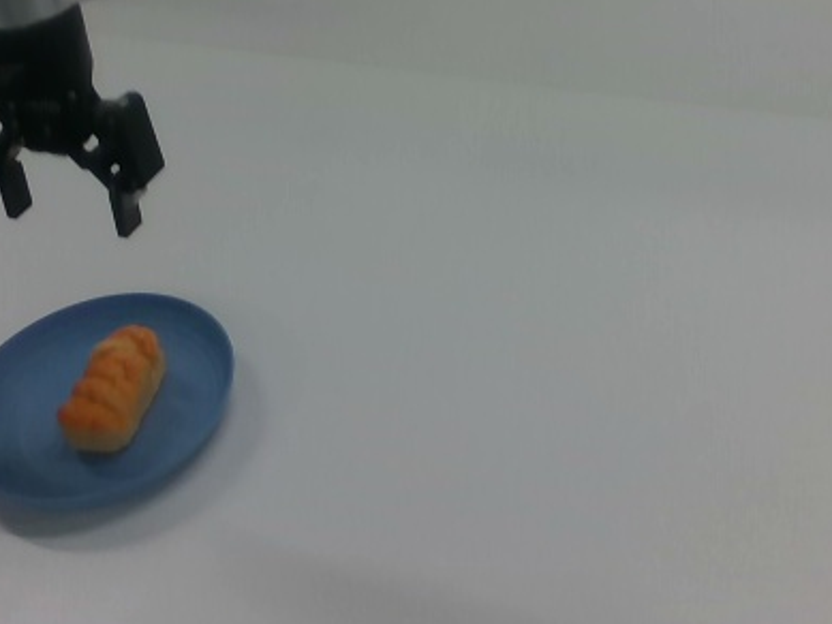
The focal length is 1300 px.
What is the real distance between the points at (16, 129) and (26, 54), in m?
0.07
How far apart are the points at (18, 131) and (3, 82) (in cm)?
5.6
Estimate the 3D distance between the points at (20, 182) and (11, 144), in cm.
5.3
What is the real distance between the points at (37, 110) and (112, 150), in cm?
5.6
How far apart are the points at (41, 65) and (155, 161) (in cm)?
10.0
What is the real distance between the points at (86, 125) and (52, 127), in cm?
2.2
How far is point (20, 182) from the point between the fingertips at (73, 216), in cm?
4.8
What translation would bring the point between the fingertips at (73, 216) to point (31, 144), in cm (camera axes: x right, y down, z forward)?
-2.0, -5.1, -3.7
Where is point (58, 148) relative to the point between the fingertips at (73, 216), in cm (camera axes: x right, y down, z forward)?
0.0, -4.8, -4.6
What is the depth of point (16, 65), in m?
0.81
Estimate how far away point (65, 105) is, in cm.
83.8
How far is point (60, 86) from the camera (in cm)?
82.1
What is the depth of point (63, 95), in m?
0.83
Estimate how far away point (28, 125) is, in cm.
85.9
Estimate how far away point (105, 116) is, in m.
0.83
